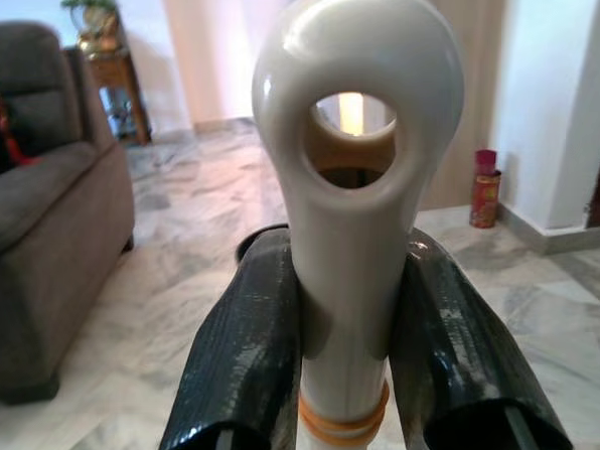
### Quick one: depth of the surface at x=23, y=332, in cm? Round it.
Estimated at 93 cm.

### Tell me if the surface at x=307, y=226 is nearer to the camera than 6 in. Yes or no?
yes

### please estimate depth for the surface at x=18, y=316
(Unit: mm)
911 mm, roughly.

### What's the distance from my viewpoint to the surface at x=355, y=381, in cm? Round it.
About 9 cm.

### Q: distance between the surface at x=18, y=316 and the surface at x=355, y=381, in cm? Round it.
Roughly 105 cm.

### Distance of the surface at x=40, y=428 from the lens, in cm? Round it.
The surface at x=40, y=428 sits about 98 cm away.

